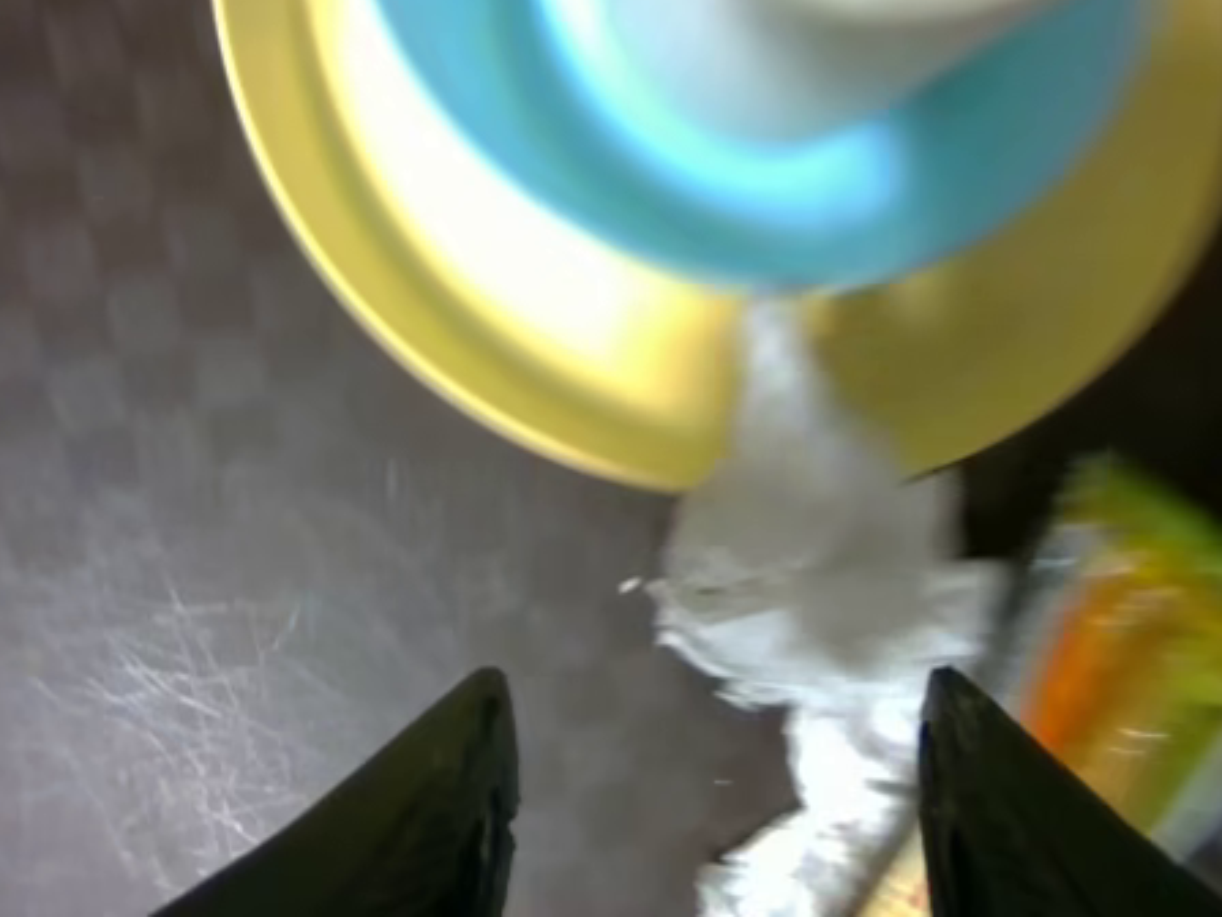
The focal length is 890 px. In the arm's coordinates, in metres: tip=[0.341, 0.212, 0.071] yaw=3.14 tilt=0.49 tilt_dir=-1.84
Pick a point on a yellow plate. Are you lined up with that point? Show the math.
Yellow plate: at (585, 356)
Where the gripper would land: (650, 619)
Gap right in the image ≈ -0.013 m
Gap up in the image ≈ 0.050 m
Image right, in the arm's axes = (cos(yaw), sin(yaw)) = (cos(3.14), sin(3.14)) = (-1.000, 0.002)
Image up, in the arm's axes = (-sin(yaw), cos(yaw)) = (-0.002, -1.000)
Move = gap right * image right + gap up * image up = -0.013 * (-1.000, 0.002) + 0.050 * (-0.002, -1.000) = (0.013, -0.050) m
Target = tip + move = (0.341, 0.212) + (0.013, -0.050) = (0.354, 0.162) m
Distance to move = sqrt(0.013^2 + (-0.050)^2) = 0.052 m
Lined up (within 0.02 m)? 0.052 >= 0.02, so no
